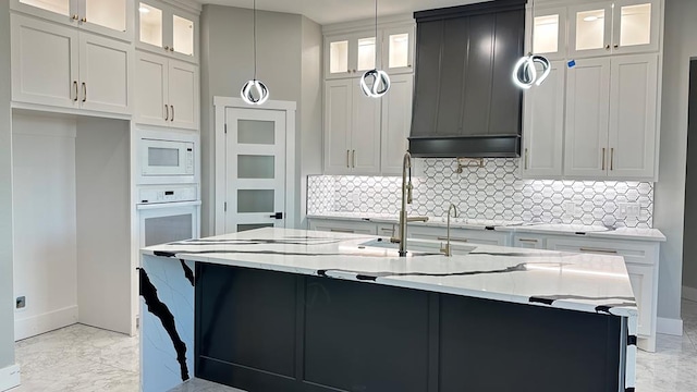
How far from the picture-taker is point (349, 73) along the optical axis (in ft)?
17.7

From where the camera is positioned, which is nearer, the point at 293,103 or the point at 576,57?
the point at 576,57

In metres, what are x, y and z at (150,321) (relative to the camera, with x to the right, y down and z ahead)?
(-1.24, 0.79, 3.04)

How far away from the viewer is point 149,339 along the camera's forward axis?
3.04 metres

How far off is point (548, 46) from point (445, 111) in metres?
1.16

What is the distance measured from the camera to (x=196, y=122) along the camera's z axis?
4855 millimetres

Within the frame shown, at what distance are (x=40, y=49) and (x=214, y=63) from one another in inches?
66.7

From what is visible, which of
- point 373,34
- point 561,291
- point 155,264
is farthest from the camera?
point 373,34

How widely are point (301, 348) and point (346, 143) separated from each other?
2985 mm

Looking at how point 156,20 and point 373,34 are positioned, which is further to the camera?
point 373,34

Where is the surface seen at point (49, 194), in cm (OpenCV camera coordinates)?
(-263, -1, 424)

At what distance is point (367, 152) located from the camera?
211 inches

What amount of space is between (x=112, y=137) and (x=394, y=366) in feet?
10.2

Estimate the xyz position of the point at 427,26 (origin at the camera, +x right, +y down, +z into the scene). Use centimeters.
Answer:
(81, -174, 496)

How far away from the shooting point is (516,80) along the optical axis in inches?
119

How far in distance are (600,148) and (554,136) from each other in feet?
1.29

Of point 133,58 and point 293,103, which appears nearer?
point 133,58

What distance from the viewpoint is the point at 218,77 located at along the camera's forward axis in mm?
4863

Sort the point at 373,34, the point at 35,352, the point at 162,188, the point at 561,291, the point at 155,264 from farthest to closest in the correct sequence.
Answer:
the point at 373,34 > the point at 162,188 > the point at 35,352 > the point at 155,264 > the point at 561,291

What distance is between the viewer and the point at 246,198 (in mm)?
5082

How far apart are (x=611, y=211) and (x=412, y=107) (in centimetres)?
216

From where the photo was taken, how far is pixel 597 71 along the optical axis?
168 inches

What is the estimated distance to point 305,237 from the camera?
347 cm
